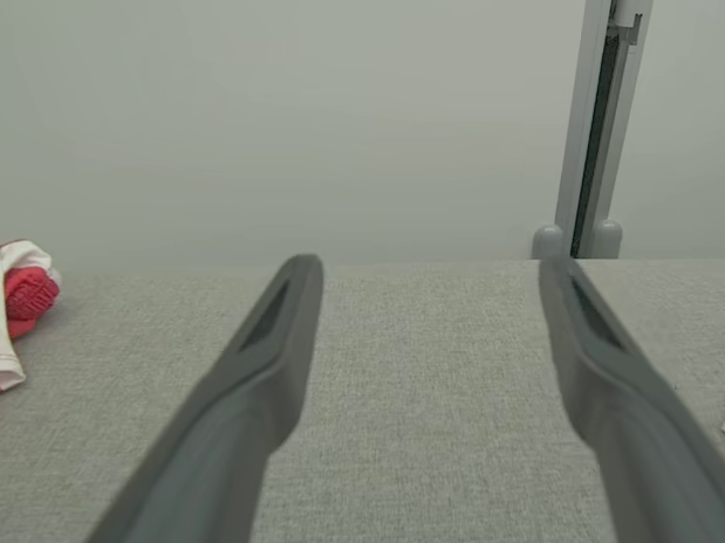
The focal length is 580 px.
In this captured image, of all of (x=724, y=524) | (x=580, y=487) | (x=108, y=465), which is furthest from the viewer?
(x=108, y=465)

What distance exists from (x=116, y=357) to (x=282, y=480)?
0.437 ft

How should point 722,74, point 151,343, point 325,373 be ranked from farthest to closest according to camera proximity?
point 722,74, point 151,343, point 325,373

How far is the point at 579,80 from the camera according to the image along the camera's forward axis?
24.47 inches

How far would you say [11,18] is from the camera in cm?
59.8

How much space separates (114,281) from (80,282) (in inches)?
0.90

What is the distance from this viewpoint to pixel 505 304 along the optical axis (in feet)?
1.148

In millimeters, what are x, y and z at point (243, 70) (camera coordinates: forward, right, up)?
(622, -127, 215)

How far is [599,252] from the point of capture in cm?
73.8

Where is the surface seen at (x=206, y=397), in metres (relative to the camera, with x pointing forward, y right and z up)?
(0.078, -0.020, -0.016)

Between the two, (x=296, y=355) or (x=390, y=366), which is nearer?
(x=296, y=355)

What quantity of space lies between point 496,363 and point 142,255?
55.5 centimetres

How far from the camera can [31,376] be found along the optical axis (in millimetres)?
317

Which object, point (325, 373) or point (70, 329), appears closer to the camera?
point (325, 373)

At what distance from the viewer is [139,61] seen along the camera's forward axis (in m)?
0.619

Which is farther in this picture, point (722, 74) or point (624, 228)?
point (624, 228)

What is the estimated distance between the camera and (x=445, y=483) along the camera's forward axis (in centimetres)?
23.4

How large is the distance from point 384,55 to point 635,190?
36.6 centimetres

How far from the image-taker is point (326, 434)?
0.859ft

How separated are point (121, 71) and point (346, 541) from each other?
1.864ft

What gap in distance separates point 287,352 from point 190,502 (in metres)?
0.025

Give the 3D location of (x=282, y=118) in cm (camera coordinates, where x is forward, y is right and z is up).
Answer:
(64.9, -8.8, 17.1)

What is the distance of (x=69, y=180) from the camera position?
68.7cm
